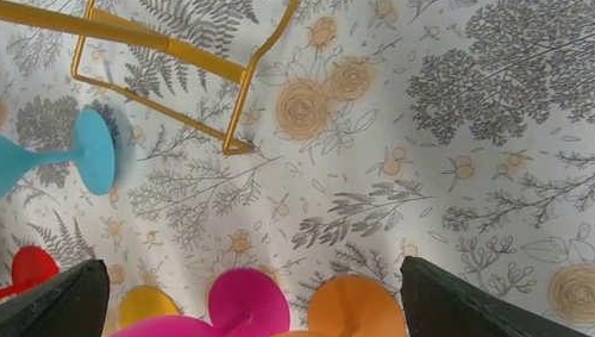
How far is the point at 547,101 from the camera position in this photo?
32.7cm

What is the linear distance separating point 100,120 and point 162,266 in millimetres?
139

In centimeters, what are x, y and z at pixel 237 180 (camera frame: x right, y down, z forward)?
(-4.9, 1.0, 41.2)

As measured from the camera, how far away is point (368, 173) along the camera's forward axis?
372mm

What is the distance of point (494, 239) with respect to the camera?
0.345 m

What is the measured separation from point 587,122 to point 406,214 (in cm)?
12.1

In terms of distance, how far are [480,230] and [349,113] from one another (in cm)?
11.9

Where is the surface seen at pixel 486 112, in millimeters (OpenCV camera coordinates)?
(119, -35, 341)

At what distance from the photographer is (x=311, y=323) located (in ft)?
1.300

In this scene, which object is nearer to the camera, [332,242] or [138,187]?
[332,242]

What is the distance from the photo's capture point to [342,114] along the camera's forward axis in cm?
37.5

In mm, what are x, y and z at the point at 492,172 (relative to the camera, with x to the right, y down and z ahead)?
(124, 3, 342)

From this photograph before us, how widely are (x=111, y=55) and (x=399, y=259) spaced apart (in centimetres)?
29.6

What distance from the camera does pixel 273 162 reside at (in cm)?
39.8

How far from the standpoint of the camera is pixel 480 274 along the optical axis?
350mm

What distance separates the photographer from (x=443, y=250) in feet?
1.173

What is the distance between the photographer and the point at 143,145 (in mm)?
443

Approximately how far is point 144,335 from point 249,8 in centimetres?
24.7

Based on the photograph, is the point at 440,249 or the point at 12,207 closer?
the point at 440,249

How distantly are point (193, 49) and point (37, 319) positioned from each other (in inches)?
11.34

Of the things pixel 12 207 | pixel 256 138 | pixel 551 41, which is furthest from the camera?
pixel 12 207

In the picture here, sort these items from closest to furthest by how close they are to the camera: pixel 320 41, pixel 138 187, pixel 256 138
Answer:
pixel 320 41 < pixel 256 138 < pixel 138 187

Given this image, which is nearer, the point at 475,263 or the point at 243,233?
the point at 475,263
